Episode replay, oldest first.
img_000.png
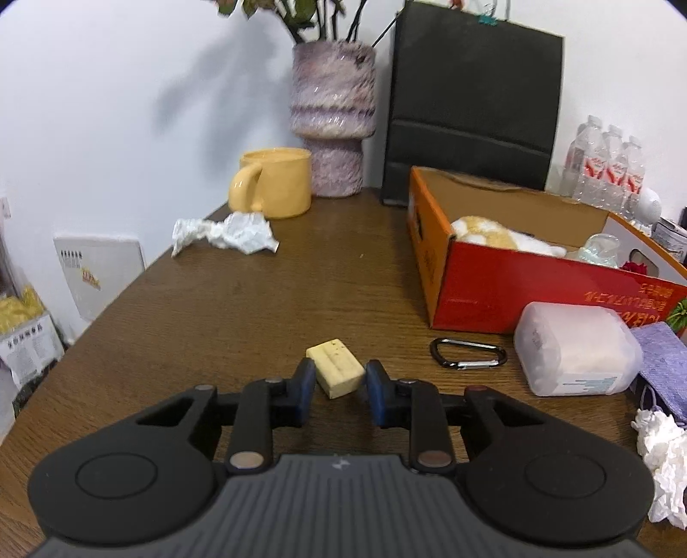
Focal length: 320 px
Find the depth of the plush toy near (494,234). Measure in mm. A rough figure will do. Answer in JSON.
{"estimate_mm": 231}

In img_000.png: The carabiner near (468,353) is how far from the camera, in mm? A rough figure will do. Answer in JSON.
{"estimate_mm": 203}

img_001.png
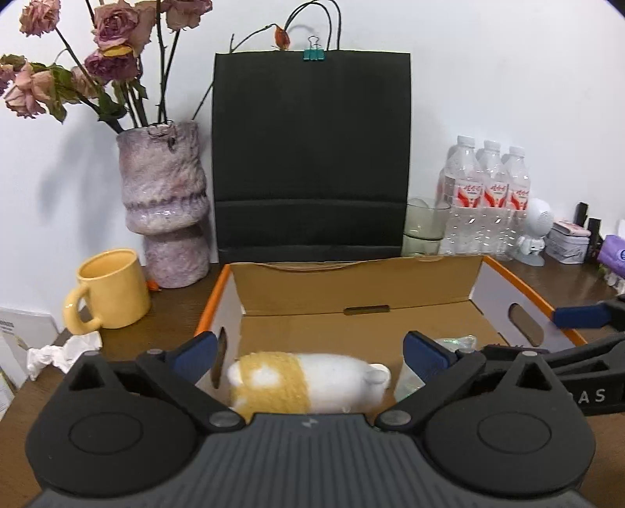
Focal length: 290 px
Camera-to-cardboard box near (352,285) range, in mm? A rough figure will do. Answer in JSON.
{"estimate_mm": 339}

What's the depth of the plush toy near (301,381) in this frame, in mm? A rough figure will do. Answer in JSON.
{"estimate_mm": 194}

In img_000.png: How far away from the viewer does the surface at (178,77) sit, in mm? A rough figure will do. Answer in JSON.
{"estimate_mm": 477}

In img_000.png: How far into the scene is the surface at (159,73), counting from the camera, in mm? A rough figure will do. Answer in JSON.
{"estimate_mm": 470}

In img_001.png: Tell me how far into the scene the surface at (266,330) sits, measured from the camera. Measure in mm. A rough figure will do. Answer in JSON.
{"estimate_mm": 322}

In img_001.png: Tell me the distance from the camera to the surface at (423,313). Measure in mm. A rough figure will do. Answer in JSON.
{"estimate_mm": 347}

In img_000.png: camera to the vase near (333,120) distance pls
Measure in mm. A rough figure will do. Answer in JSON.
{"estimate_mm": 399}

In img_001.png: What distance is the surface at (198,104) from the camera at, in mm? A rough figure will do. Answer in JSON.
{"estimate_mm": 393}

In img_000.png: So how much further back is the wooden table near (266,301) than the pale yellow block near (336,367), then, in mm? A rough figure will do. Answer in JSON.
{"estimate_mm": 84}

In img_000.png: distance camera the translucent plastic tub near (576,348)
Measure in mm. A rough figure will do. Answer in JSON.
{"estimate_mm": 150}

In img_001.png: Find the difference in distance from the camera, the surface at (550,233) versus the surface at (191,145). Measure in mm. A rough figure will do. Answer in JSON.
{"estimate_mm": 167}

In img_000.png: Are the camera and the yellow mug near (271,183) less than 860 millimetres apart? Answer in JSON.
{"estimate": true}

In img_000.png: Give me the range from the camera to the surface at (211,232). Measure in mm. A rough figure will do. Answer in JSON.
{"estimate_mm": 311}

